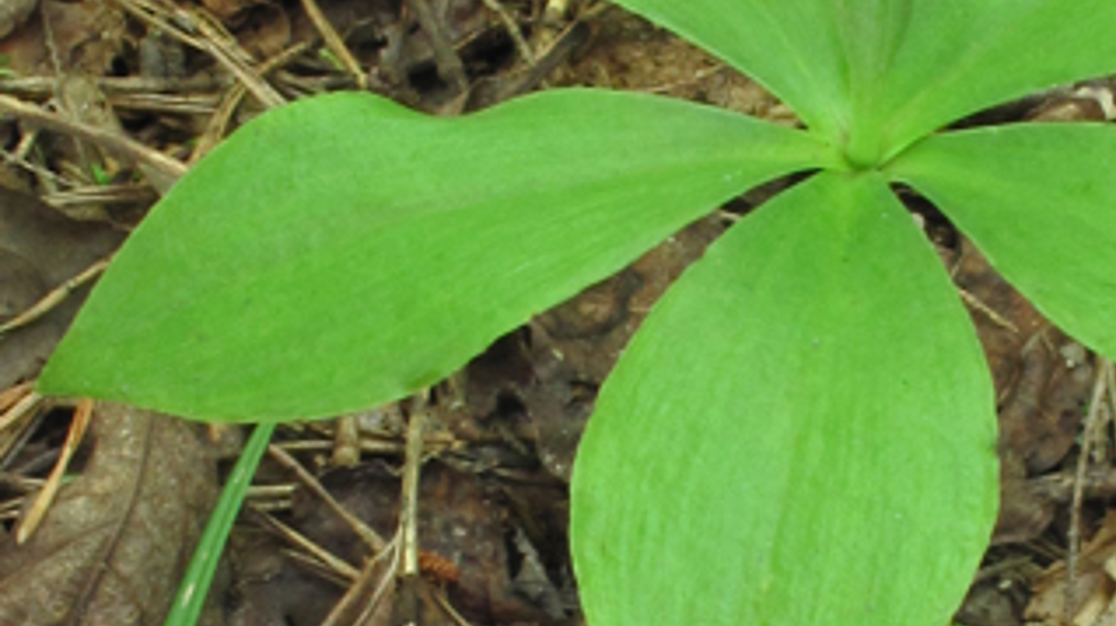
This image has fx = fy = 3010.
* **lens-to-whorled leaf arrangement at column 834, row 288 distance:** 301 millimeters
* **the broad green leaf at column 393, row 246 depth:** 301 millimeters
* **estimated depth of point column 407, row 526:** 441 millimeters
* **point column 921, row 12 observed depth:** 323 millimeters
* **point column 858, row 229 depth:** 308 millimeters
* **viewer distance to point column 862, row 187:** 315 millimeters
